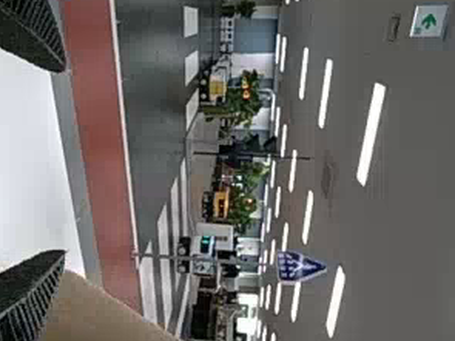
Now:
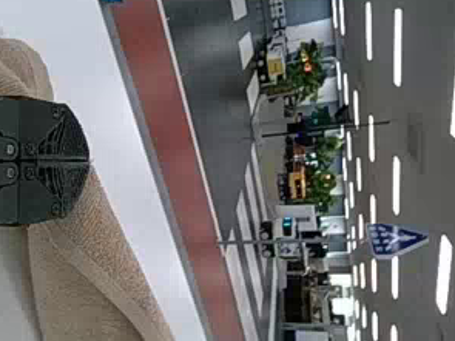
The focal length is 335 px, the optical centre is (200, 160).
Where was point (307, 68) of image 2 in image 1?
[246, 95]
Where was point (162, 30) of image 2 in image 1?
[110, 31]
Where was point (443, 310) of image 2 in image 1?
[330, 335]
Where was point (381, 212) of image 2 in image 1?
[292, 240]
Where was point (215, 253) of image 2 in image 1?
[129, 266]
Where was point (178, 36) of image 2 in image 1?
[125, 40]
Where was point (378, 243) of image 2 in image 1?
[284, 269]
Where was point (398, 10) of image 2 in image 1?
[330, 60]
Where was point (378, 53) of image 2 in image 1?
[308, 94]
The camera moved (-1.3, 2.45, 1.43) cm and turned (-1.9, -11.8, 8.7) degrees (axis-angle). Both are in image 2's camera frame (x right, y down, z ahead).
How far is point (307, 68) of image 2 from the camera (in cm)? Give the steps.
Match in image 1: (246, 95)
Lens distortion: small
Corrected for the turn = (246, 95) rotated by (1.9, 11.8, -8.7) degrees = (308, 68)
Parallax in x = 308 − 307 = 1 px, too small to triangulate
Estimated depth ≈ 884.5 cm
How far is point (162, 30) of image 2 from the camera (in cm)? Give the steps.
Match in image 1: (110, 31)
Lens distortion: small
Corrected for the turn = (110, 31) rotated by (1.9, 11.8, -8.7) degrees = (162, 33)
Parallax in y = 33 − 30 = 3 px, too small to triangulate
Estimated depth ≈ 283.7 cm
